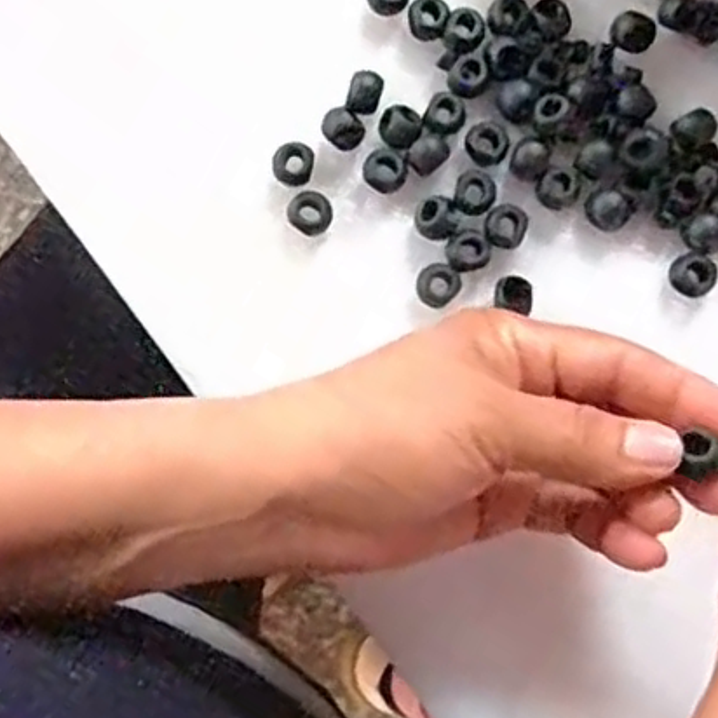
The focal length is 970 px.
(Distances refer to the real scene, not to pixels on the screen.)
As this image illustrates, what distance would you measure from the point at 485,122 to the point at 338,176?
56 millimetres

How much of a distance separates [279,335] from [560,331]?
105 millimetres

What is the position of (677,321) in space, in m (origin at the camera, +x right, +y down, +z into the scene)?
(0.114, -0.014, 0.351)

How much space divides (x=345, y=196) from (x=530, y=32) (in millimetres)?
89

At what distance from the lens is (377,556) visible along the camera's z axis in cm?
28.8

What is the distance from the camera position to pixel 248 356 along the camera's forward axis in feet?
1.14

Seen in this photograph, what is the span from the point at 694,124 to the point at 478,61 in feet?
0.27

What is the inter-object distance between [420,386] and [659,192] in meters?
0.13

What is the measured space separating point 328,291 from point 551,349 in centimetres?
9.4

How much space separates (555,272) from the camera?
1.148 feet

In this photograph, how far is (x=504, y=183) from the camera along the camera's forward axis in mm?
348

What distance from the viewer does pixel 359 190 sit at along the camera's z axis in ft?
1.15

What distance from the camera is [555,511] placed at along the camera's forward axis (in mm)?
310

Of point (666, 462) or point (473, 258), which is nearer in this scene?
point (666, 462)

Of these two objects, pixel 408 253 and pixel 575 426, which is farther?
pixel 408 253

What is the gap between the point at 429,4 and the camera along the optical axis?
1.140 ft

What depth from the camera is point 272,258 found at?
34.9cm

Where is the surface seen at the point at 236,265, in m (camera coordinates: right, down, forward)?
(-0.044, -0.034, 0.348)

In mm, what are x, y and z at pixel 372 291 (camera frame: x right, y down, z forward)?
(5, -24, 350)

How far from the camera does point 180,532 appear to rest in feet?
0.90

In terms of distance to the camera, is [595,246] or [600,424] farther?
[595,246]
